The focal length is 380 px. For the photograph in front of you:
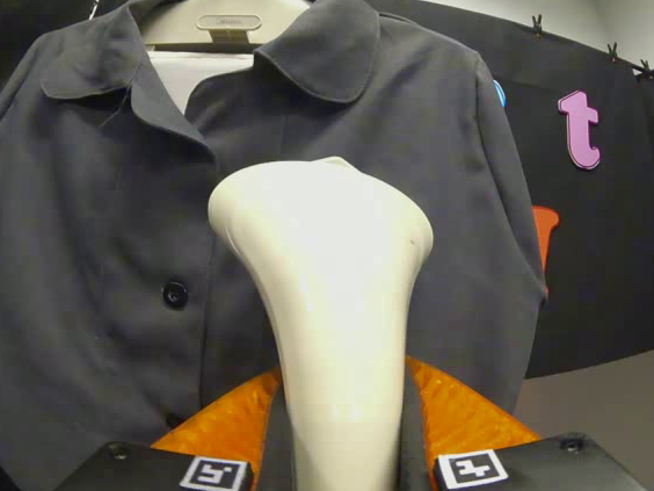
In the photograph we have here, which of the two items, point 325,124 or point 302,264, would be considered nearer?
point 302,264

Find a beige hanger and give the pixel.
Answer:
[230,11]

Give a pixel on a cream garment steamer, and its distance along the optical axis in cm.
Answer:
(332, 318), 11.6 cm

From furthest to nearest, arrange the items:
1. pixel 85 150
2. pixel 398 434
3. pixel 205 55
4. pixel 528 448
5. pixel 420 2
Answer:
1. pixel 420 2
2. pixel 205 55
3. pixel 85 150
4. pixel 398 434
5. pixel 528 448

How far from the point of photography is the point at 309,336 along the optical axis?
0.115m

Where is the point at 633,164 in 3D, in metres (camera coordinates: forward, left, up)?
(1.002, -1.096, 0.298)

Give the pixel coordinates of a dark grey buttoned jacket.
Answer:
[93,237]

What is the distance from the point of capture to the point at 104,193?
0.675 ft

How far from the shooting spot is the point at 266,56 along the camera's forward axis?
0.645 feet

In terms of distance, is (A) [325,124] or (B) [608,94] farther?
(B) [608,94]

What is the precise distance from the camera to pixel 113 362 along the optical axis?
202 mm

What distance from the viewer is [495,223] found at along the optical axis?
0.232 metres

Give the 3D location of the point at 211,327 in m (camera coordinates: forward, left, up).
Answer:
(0.209, 0.066, -0.056)

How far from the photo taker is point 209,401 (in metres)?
0.203

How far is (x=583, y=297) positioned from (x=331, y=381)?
3.879ft

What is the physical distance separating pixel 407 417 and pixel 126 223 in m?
0.192

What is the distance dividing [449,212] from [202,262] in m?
0.157

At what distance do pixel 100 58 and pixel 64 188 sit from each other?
4.30 inches

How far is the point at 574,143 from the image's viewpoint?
3.241ft

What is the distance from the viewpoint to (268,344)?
213mm
